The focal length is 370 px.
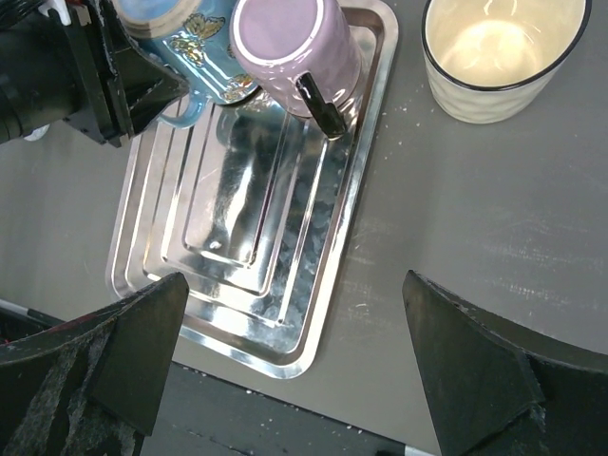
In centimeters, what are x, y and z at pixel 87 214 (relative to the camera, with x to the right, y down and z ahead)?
(-26.0, -2.0, 44.4)

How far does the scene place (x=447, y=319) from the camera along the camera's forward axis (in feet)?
0.349

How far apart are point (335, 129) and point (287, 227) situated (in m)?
0.103

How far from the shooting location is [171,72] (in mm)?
293

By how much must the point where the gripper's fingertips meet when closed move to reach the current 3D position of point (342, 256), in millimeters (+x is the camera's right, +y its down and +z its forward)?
(38, 2, 183)

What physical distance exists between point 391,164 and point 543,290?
15.2 centimetres

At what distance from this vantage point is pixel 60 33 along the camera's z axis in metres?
0.204

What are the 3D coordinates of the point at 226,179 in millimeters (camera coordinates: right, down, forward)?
(-78, -53, 377)

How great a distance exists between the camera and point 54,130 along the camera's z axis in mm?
466

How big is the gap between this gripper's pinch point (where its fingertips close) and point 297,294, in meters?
0.202

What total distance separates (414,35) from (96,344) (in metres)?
0.331

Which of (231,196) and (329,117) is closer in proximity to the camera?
(329,117)

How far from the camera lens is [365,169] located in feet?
1.070

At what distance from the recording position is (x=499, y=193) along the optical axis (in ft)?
0.952

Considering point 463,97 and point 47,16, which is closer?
point 47,16

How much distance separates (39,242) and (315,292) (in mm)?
378

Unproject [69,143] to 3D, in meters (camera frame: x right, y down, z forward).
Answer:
(-0.290, -0.108, 0.456)

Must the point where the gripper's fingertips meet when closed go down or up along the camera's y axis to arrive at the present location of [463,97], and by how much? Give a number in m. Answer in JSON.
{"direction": "up", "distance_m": 0.107}

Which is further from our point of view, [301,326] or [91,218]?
[91,218]

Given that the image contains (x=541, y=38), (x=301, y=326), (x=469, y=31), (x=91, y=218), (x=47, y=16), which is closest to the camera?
(x=47, y=16)

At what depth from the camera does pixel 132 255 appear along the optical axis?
0.418 meters

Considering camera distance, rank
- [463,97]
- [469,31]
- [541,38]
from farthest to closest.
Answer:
[469,31] → [541,38] → [463,97]

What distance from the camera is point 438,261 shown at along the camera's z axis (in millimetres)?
306

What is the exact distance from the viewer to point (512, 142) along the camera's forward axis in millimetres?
287

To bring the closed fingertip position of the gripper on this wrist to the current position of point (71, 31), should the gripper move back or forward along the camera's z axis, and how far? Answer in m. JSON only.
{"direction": "forward", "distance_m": 0.052}

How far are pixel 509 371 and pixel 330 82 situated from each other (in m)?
0.259

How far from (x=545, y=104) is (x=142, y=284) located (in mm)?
417
